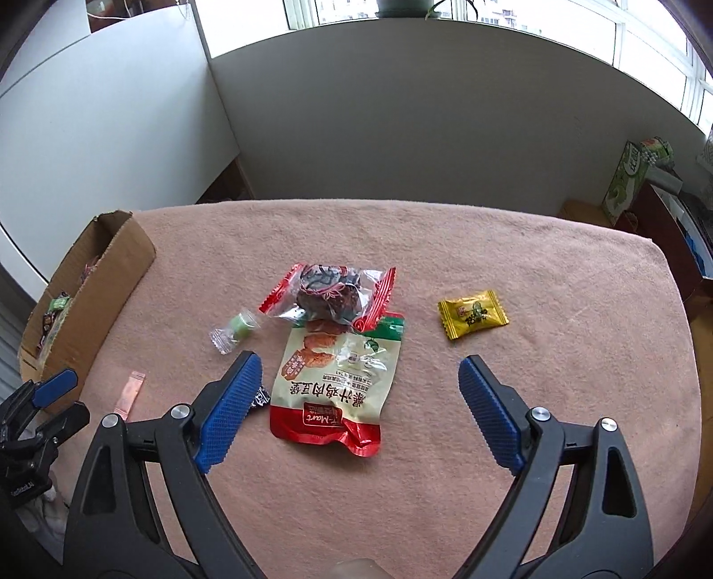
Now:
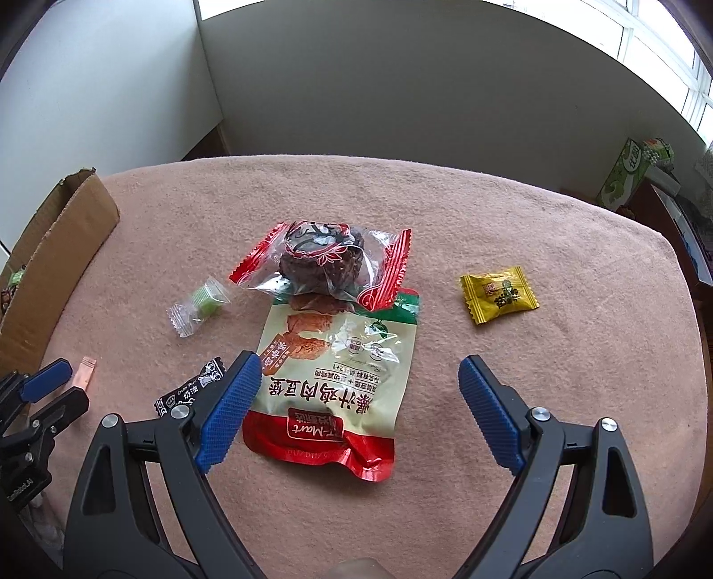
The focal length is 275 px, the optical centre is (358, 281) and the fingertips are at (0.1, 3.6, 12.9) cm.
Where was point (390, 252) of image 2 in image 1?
[379, 287]
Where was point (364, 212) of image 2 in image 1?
[363, 251]
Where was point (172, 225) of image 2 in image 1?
[207, 263]
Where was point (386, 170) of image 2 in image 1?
[383, 212]
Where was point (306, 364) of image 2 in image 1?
[317, 371]
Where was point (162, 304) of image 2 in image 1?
[204, 329]
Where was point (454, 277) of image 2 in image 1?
[434, 302]
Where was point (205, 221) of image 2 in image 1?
[234, 261]
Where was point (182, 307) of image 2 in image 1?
[221, 331]
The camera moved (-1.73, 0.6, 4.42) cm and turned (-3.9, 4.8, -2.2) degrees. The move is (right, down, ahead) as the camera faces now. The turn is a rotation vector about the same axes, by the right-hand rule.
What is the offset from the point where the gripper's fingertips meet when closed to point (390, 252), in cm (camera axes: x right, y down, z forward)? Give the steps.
Match in image 1: (379, 287)
Lens distortion: small
Corrected for the turn = (379, 287) rotated by (3.9, -4.8, 2.2) degrees = (356, 269)
Parallax in x = 356 − 390 = -34 px
Pixels from centre = 356 − 358 = -2 px
Depth = (focal length × move right − pixels from centre × move ahead) / parallax = (275 × (-1.73) − (-2) × 4.42) / (-34) = (-475.75 − (-8.84)) / (-34) = -466.91 / (-34) = 13.7 cm
Right of the camera = (x − centre x) × depth / focal length = (390 − 358) × 13.7 / 275 = 1.6 cm
Down from the camera = (y − centre y) × depth / focal length = (252 − 281) × 13.7 / 275 = -1.4 cm
Offset = (right, down, depth) − fingertips = (1.6, -1.4, 13.7) − (0.1, 3.6, 12.9) = (1.5, -5.0, 0.8) cm
Is that point where the fingertips would close? no
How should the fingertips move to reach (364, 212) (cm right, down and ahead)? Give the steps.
Match in image 1: (363, 251)
Lens distortion: small
Corrected for the turn = (363, 251) rotated by (3.9, -4.8, 2.2) degrees = (341, 232)
Parallax in x = 341 − 364 = -23 px
Pixels from centre = 341 − 358 = -17 px
Depth = (focal length × move right − pixels from centre × move ahead) / parallax = (275 × (-1.73) − (-17) × 4.42) / (-23) = (-475.75 − (-75.14)) / (-23) = -400.61 / (-23) = 17.4 cm
Right of the camera = (x − centre x) × depth / focal length = (364 − 358) × 17.4 / 275 = 0.4 cm
Down from the camera = (y − centre y) × depth / focal length = (212 − 281) × 17.4 / 275 = -4.4 cm
Offset = (right, down, depth) − fingertips = (0.4, -4.4, 17.4) − (0.1, 3.6, 12.9) = (0.3, -8.0, 4.5) cm
Is that point where the fingertips would close? no
